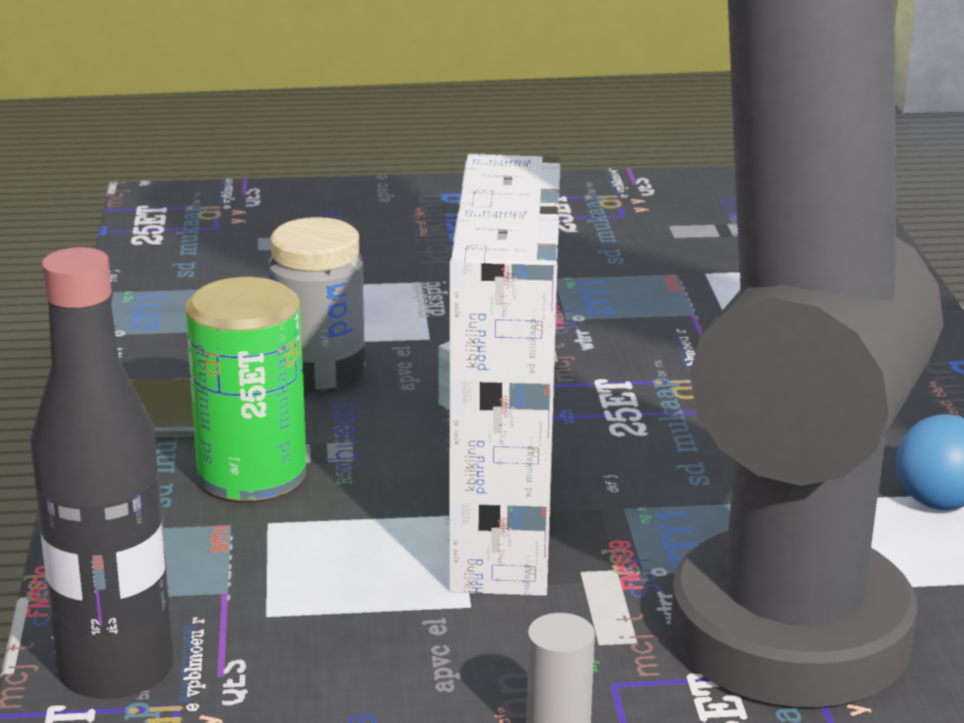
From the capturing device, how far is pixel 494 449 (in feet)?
3.264

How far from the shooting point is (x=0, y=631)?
2.339 m

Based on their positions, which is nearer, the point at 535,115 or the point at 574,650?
the point at 574,650

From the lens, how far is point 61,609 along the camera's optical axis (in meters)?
0.934

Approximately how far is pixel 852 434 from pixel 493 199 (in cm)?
25.2

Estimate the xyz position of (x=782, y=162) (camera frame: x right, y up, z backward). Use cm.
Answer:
(13.7, 9.1, -85.0)

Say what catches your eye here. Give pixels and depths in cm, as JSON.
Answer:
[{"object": "bottle", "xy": [98, 495], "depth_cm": 89.7}, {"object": "box", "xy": [503, 374], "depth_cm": 97.4}]

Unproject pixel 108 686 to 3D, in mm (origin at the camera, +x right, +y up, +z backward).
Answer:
(-189, -165, -948)

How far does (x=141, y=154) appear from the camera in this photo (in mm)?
3795

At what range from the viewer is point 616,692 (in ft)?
3.151

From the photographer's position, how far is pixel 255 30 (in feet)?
13.436

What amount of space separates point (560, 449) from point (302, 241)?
21.4 centimetres

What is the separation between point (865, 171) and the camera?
851 millimetres

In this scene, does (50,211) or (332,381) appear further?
(50,211)

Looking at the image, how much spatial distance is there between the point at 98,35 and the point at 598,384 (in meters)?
3.023

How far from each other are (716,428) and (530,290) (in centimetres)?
12.1

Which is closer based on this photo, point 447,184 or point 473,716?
point 473,716

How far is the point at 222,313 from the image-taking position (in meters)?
1.071
